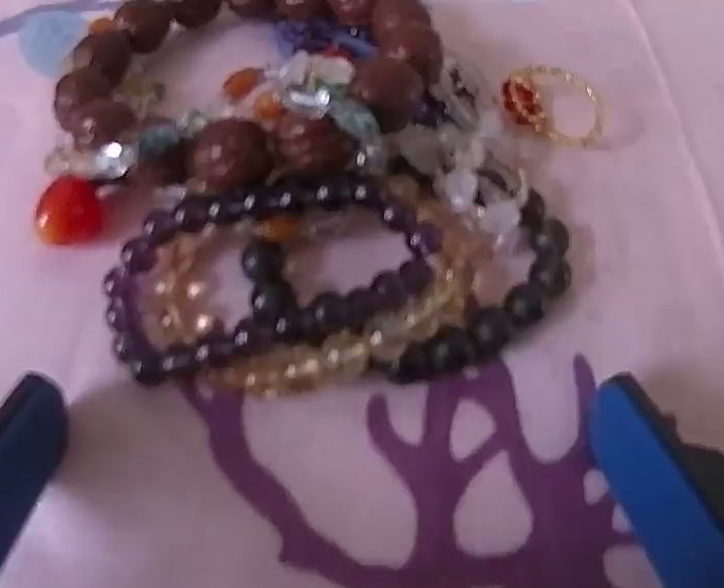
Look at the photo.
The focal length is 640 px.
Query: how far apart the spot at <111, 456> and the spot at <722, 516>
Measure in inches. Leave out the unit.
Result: 4.0
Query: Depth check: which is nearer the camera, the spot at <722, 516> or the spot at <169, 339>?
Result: spot at <722, 516>
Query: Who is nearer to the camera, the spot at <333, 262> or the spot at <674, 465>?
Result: spot at <674, 465>
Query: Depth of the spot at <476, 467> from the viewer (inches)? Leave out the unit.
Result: 4.5
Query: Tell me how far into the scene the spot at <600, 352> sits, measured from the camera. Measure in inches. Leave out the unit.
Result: 5.0
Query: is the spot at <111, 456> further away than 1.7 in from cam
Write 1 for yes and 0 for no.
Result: 1
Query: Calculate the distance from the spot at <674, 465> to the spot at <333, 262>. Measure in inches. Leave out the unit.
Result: 3.1
